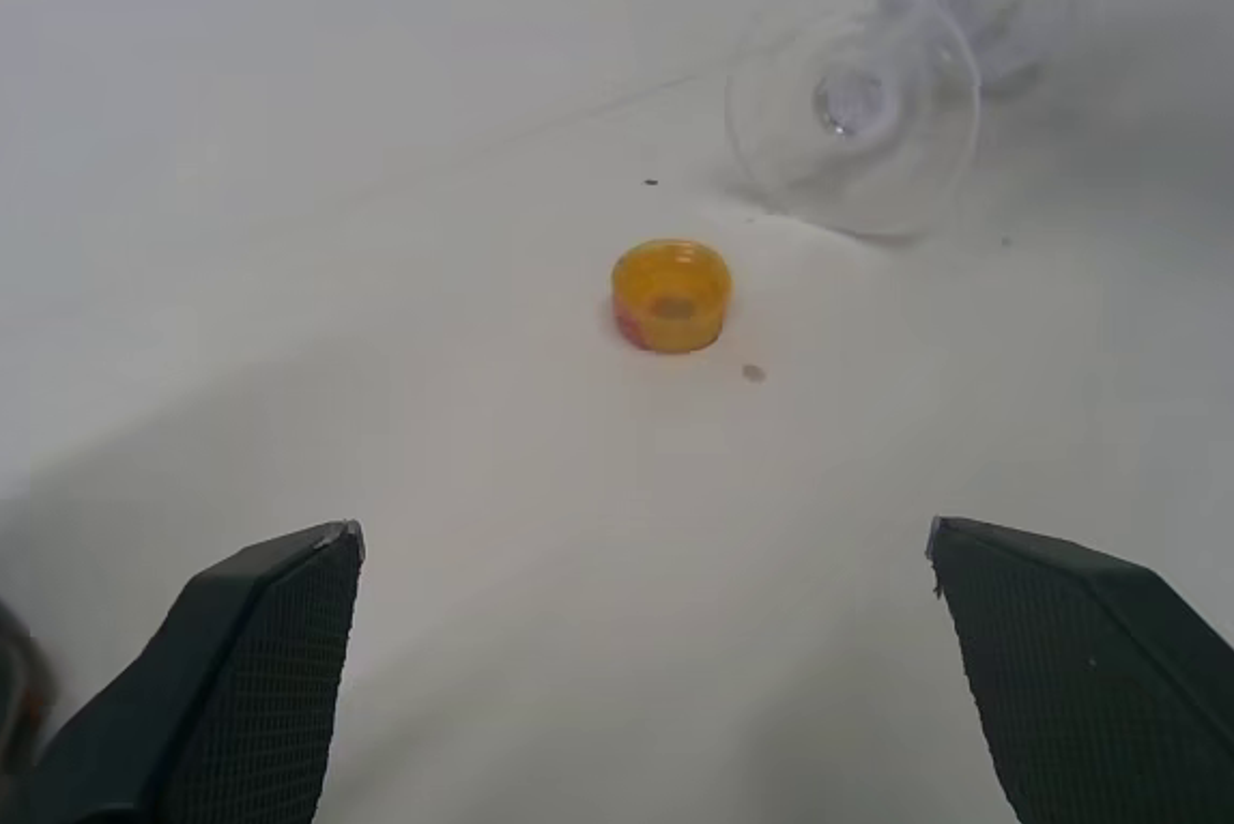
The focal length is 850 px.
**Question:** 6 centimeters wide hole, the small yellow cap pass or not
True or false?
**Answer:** true

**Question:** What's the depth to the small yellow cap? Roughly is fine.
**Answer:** Close to 21 centimeters.

